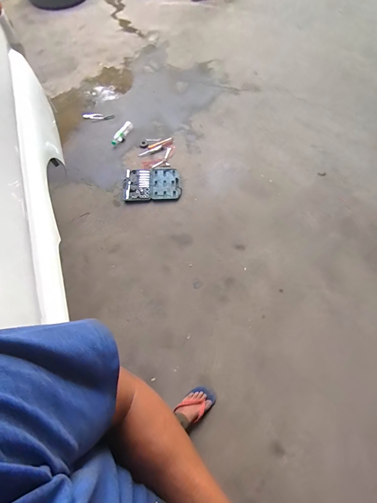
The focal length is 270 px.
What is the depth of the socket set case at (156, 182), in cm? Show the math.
Opposite edges: (123, 185), (180, 183)
Real span: about 38.1 cm
Apparent span = sqrt((180 - 123)^2 + (185 - 183)^2) = 57 px
Depth = focal length * real span / apparent span = 270 * 38.1 / 57 = 180.5 cm
